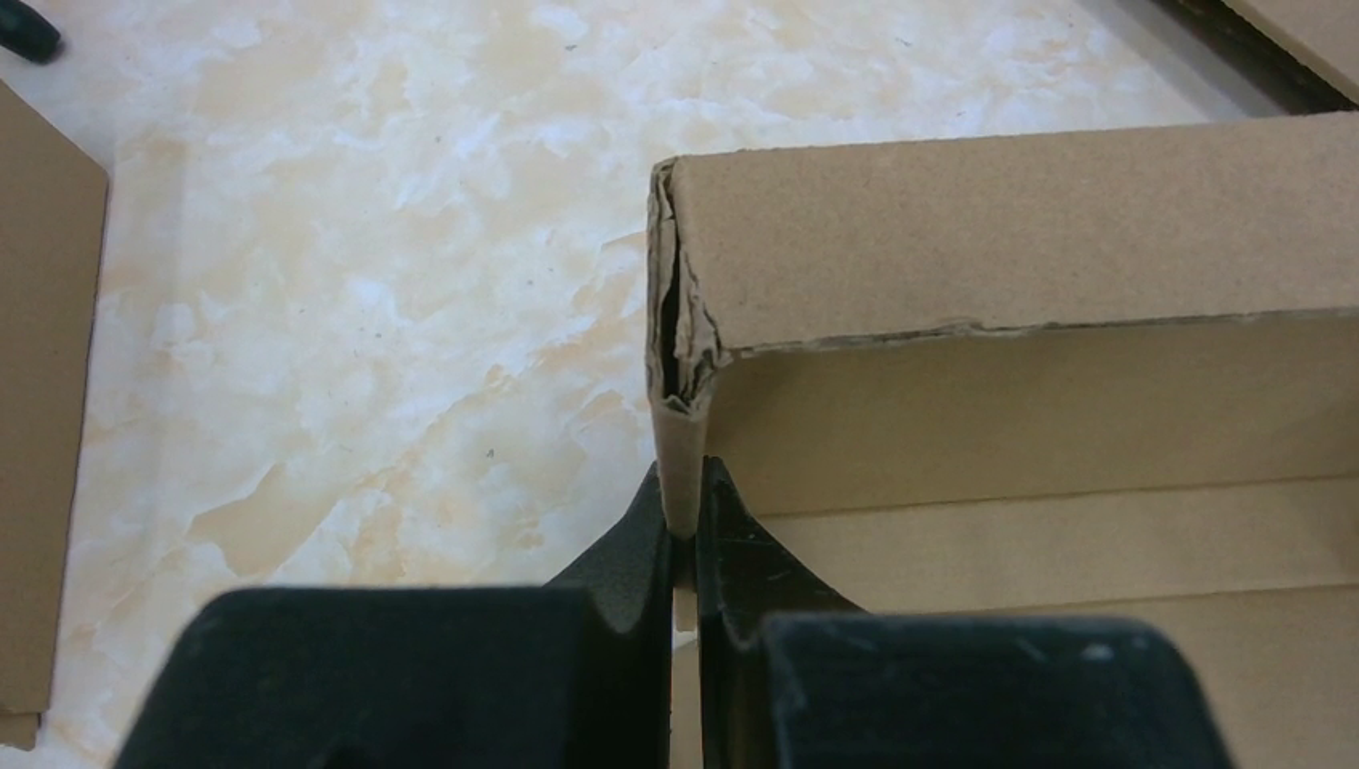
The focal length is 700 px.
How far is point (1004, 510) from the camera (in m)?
0.19
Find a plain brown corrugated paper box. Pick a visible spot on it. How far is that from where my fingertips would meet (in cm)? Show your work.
Where the fingertips would meet: pixel (690, 474), depth ≈ 14.9 cm
Plain brown corrugated paper box: pixel (53, 183), depth ≈ 22.1 cm
Forward = object depth - fingertip depth = 22.1 - 14.9 = 7.2 cm
Right of the fingertips ≈ -20.5 cm
Down from the fingertips ≈ -8.4 cm
Distance = √(forward² + right² + down²) = √(7.2² + (-20.5)² + (-8.4)²) = 23.3 cm
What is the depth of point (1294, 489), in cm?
19.3
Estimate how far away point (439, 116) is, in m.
0.26
